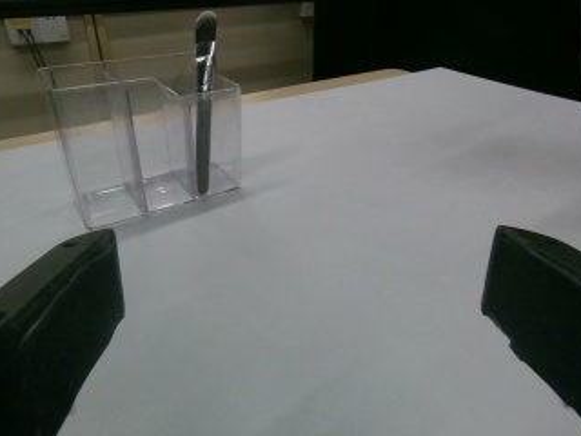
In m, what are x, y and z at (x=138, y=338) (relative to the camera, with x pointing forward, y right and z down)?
(0.197, -0.078, 0.062)

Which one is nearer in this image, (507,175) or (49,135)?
(507,175)

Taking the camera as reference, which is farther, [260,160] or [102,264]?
[260,160]

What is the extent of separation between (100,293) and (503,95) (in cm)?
65.0

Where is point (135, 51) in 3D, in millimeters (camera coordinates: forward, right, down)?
(1403, -573, -613)

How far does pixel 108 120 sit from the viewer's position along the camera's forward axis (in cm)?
23.7

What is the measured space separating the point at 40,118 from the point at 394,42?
1268mm

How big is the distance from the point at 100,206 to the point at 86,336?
0.211 m

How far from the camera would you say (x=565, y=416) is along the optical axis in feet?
0.598

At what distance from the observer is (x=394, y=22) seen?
140.3cm

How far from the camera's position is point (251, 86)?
1805mm

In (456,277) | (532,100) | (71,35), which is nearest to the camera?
(456,277)

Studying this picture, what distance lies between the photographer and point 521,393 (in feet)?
0.624

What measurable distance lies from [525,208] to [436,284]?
139 mm

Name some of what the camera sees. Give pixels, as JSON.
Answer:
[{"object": "clear plastic organiser", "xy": [147, 144]}]

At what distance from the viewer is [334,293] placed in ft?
0.770

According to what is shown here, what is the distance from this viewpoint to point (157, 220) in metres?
0.284

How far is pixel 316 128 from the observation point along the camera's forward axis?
454 mm
